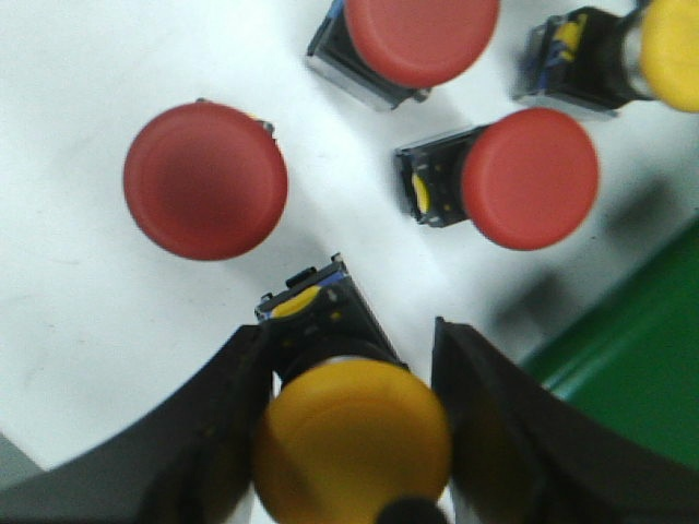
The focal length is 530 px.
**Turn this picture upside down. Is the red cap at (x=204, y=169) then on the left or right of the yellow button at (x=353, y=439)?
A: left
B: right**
B: right

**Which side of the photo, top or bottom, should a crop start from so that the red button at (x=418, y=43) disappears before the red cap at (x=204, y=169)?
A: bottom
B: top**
B: top

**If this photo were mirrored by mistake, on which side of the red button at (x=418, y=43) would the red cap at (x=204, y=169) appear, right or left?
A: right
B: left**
A: right

